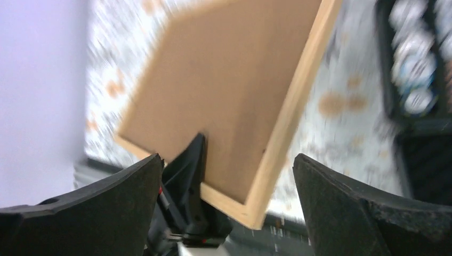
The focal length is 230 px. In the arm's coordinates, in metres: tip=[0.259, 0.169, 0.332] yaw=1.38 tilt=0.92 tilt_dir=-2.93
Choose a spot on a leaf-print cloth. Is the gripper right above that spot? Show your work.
Leaf-print cloth: pixel (344, 136)
Spot straight below the gripper: (267, 144)
Offset right in the image: about 0.067 m
Offset up in the image: about -0.008 m (measured parallel to the ground, though from here the point appears above the landing spot)
Image right, in the arm's axes = (cos(yaw), sin(yaw)) = (cos(1.38), sin(1.38)) = (0.190, 0.982)
Image up, in the arm's axes = (-sin(yaw), cos(yaw)) = (-0.982, 0.190)
Move = offset right * image right + offset up * image up = 0.067 * (0.190, 0.982) + (-0.008) * (-0.982, 0.190) = (0.021, 0.064) m
Target = tip + move = (0.259, 0.169) + (0.021, 0.064) = (0.280, 0.233) m
Distance to move = sqrt(0.021^2 + 0.064^2) = 0.067 m
Lined up (within 0.02 m)? 0.067 >= 0.02, so no
